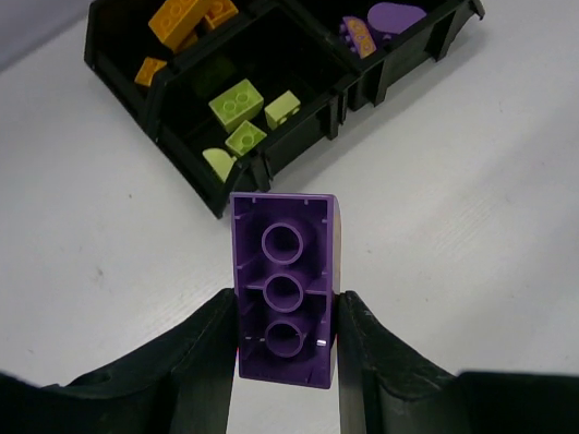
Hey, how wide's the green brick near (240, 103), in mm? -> 48 mm.
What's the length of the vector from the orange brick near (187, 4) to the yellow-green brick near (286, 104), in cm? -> 14.6 cm.
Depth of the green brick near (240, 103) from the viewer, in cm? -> 42.9 cm.
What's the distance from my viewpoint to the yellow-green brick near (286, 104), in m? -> 0.416 m.
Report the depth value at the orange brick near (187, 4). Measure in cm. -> 42.7 cm.
